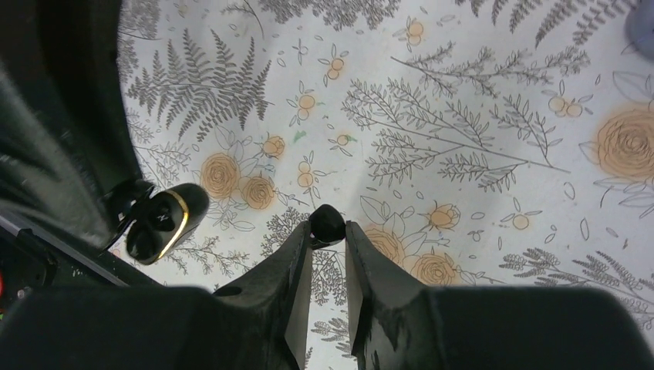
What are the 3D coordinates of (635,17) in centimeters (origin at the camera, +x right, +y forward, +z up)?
(18.0, 19.5, 10.1)

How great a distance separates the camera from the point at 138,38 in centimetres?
31.9

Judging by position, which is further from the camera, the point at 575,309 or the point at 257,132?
the point at 257,132

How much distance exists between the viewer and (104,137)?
6.27 inches

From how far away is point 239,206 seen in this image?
0.912 feet

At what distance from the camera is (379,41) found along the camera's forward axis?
24.4 centimetres

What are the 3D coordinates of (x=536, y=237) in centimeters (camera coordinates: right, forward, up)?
(13.0, 20.9, -3.1)

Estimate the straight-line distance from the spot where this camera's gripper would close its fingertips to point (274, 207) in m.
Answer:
0.126

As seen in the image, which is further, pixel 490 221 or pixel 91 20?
pixel 490 221

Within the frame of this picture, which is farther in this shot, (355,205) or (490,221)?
(355,205)

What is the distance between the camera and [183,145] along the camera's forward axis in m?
0.298

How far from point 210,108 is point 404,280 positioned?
258 millimetres

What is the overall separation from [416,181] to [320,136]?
80 millimetres

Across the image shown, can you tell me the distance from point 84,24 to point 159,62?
0.604ft

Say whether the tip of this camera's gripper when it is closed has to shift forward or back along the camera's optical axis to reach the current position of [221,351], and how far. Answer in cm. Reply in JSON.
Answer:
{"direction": "back", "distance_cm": 11.3}

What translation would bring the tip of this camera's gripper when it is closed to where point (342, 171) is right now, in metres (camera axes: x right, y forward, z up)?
(0.010, 0.101, 0.031)

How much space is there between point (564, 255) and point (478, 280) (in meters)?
0.053

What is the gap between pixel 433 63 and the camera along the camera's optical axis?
0.232m

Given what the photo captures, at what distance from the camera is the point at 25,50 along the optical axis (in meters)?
0.118

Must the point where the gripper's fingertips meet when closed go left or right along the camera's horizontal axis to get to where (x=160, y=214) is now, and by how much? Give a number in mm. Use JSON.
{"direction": "left", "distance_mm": 87}

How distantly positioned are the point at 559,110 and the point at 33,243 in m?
0.498

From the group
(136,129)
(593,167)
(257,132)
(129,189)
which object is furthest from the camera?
(136,129)

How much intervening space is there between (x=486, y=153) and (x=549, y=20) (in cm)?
9.2

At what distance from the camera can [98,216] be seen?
0.494 ft

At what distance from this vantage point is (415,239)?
0.762 feet

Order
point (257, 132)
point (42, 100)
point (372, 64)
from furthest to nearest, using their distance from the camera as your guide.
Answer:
point (257, 132)
point (372, 64)
point (42, 100)

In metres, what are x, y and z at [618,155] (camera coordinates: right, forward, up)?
(0.172, 0.196, 0.020)
